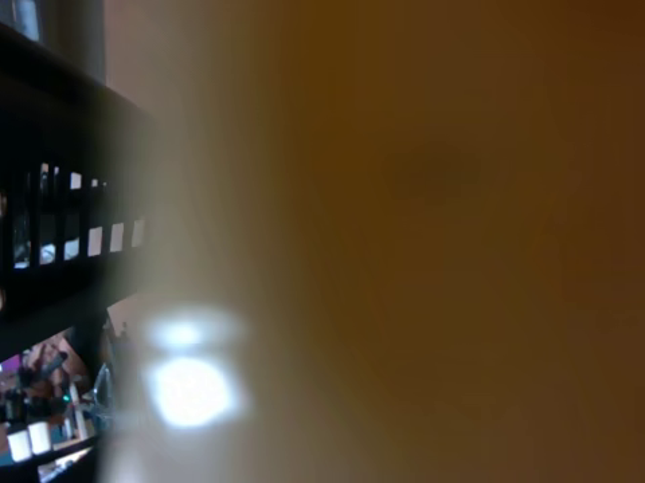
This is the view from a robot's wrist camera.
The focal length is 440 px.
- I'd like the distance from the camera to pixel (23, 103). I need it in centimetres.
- about 7.6 cm
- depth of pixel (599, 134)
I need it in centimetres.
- about 7.2 cm
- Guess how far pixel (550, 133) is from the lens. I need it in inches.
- about 3.0 in
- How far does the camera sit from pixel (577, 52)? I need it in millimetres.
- about 72 mm
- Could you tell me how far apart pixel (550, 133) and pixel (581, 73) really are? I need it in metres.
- about 0.010 m
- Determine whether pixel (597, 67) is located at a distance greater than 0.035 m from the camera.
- yes
